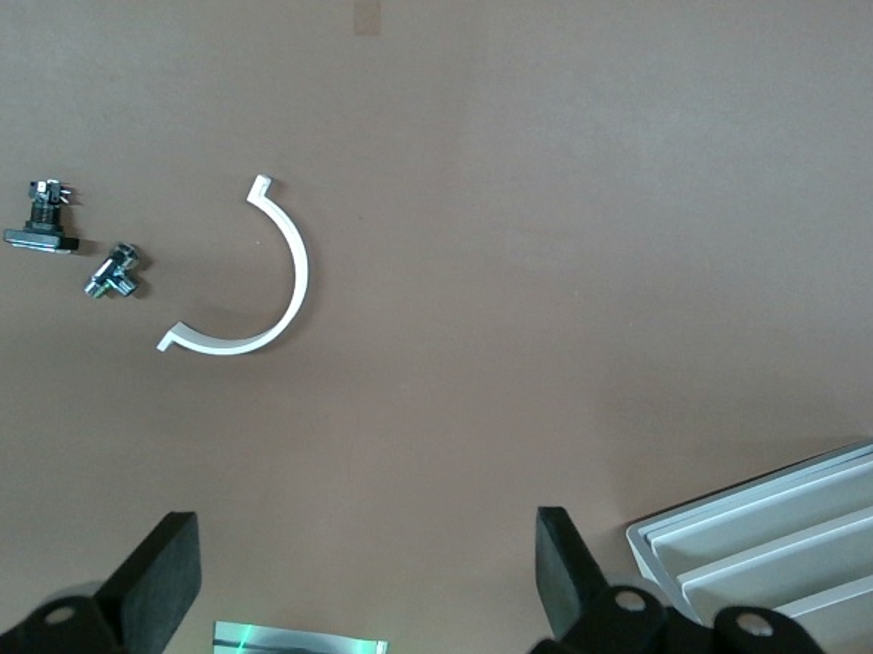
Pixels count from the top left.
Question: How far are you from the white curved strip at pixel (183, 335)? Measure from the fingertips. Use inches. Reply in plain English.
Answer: I'd put it at 17.3 inches.

